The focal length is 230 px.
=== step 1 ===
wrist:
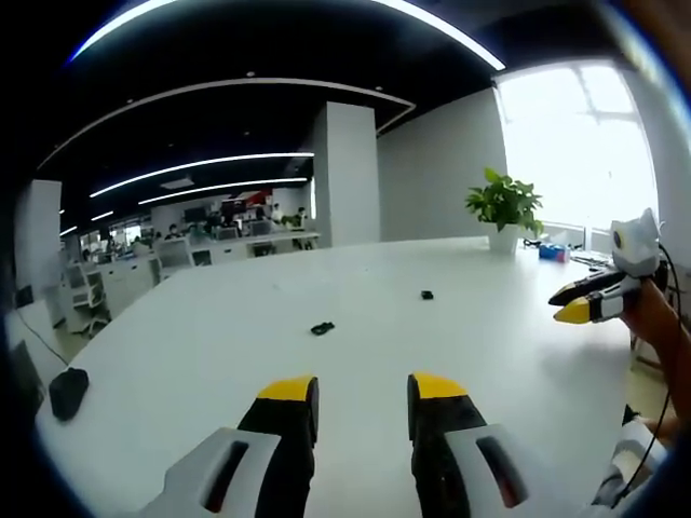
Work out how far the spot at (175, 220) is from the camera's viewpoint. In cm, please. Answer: Somewhere near 422.7 cm.
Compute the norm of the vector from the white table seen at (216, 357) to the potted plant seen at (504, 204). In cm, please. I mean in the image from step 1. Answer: They're about 97.4 cm apart.
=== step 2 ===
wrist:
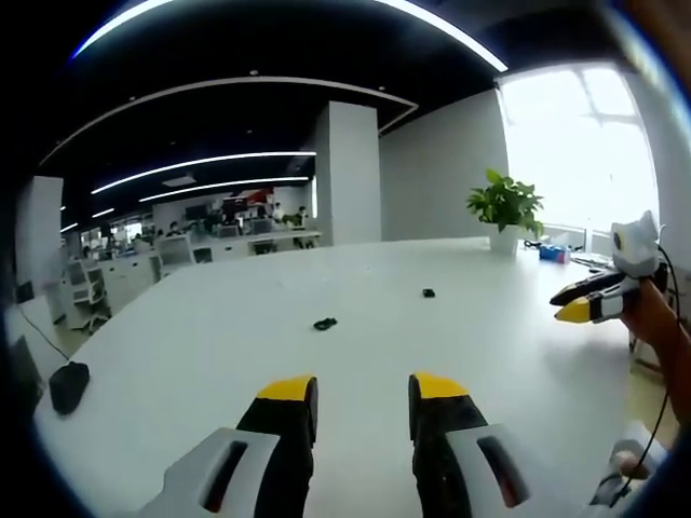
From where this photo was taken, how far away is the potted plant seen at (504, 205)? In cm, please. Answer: Close to 73.7 cm.
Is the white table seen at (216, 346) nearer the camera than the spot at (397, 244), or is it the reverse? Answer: The white table seen at (216, 346) is nearer.
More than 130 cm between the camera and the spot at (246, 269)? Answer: no
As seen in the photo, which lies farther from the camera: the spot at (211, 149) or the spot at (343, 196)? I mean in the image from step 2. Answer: The spot at (211, 149) is further.
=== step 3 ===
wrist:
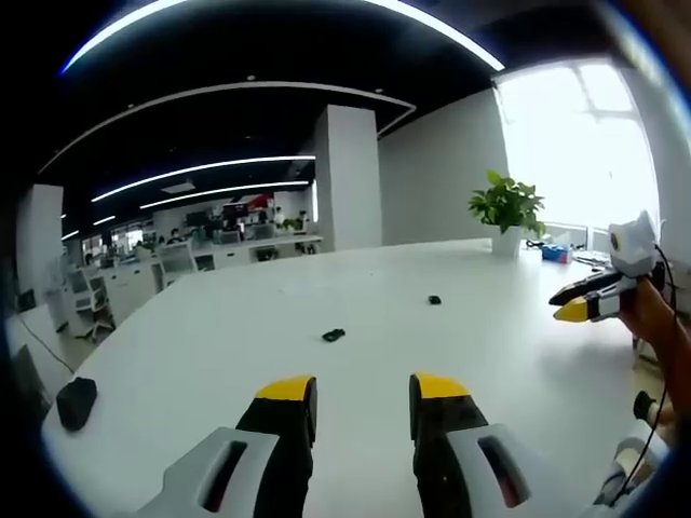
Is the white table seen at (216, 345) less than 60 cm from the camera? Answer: yes
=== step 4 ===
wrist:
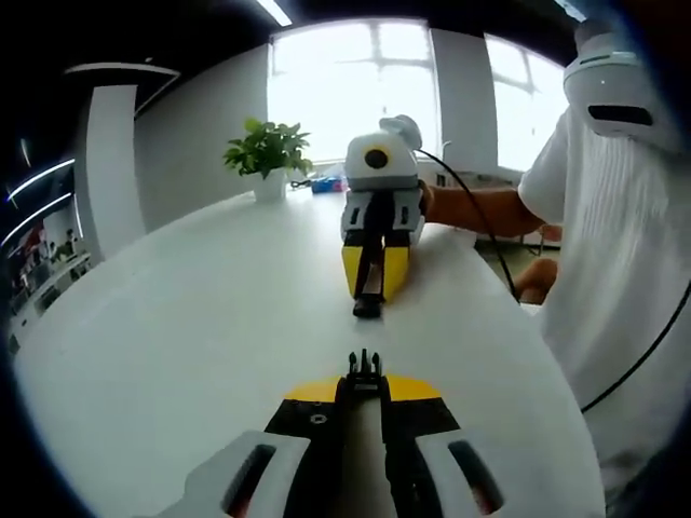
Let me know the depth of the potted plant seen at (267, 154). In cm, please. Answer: That's 70.5 cm.
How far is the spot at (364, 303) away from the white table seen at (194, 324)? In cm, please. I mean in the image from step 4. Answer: Roughly 16.4 cm in a straight line.
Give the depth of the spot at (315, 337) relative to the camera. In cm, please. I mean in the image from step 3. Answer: Somewhere near 30.6 cm.
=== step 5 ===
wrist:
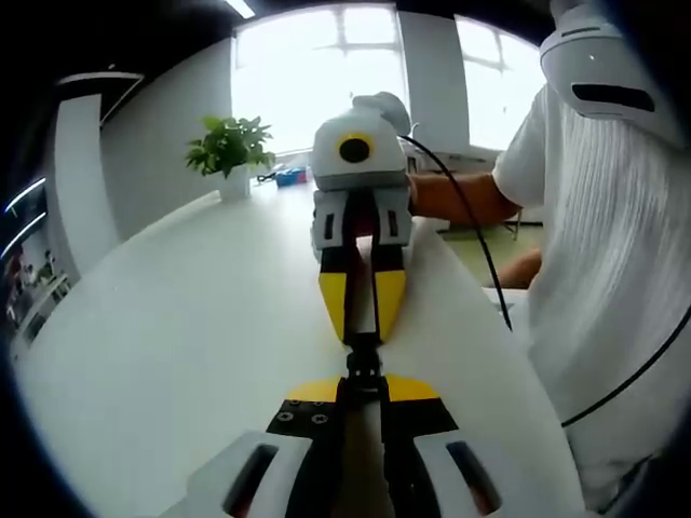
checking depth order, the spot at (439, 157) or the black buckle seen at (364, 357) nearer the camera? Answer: Looks like the black buckle seen at (364, 357).
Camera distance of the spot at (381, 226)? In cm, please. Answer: Its depth is about 18.0 cm.
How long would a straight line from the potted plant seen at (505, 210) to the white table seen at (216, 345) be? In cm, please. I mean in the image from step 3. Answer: The distance is about 97.4 cm.
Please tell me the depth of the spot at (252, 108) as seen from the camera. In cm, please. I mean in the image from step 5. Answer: Close to 162.5 cm.
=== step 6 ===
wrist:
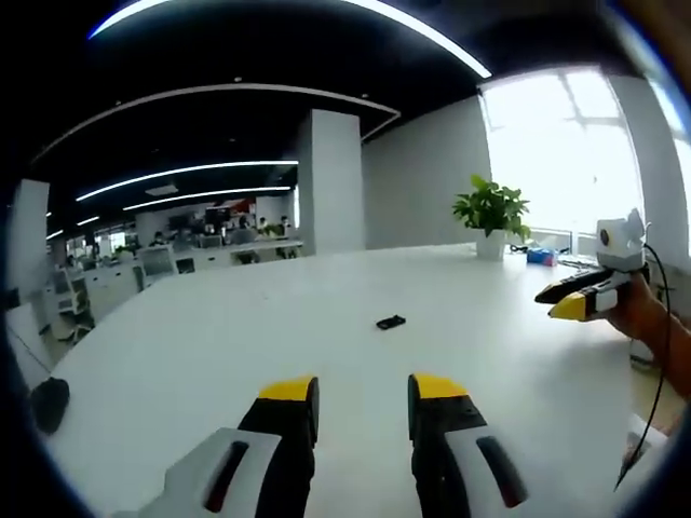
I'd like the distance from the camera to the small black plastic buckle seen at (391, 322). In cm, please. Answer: I'd say 31.4 cm.
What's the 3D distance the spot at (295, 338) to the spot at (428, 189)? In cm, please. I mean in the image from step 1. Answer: I get 281.3 cm.
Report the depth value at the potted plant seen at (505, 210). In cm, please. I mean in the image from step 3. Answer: Estimated at 73.5 cm.
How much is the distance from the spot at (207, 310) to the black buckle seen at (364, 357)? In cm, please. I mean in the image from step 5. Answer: Approximately 17.0 cm.
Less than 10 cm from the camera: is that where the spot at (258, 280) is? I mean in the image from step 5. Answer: no
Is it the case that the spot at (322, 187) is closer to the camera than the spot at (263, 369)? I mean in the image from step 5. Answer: no
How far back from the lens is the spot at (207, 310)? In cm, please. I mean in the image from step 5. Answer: It's 19.8 cm away.
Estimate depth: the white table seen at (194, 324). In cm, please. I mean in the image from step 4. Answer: Looks like 17.6 cm.
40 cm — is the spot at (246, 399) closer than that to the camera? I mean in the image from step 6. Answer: yes
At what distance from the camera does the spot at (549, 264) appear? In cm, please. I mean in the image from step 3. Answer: 60.3 cm or so.
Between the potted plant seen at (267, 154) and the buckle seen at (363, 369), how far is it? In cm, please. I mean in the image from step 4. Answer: My estimate is 81.5 cm.
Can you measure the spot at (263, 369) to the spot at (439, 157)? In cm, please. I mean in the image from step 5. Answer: It's about 216.5 cm.
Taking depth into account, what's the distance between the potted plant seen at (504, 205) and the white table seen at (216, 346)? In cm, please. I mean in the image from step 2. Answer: roughly 97.5 cm
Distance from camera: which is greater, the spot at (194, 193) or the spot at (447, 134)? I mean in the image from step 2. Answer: the spot at (194, 193)
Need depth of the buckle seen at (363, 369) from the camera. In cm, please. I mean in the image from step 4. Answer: It's 13.2 cm away.
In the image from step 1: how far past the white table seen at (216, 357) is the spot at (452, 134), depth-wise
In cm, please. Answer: My estimate is 191.0 cm.
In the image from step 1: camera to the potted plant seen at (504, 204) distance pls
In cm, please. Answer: I'd estimate 73.1 cm.
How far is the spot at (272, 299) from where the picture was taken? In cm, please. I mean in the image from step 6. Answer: Close to 44.7 cm.
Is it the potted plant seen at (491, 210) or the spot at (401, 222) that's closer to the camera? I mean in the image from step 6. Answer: It's the potted plant seen at (491, 210).
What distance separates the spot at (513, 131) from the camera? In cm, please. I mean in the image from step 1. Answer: Looks like 161.1 cm.
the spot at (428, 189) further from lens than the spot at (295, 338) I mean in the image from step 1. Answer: yes
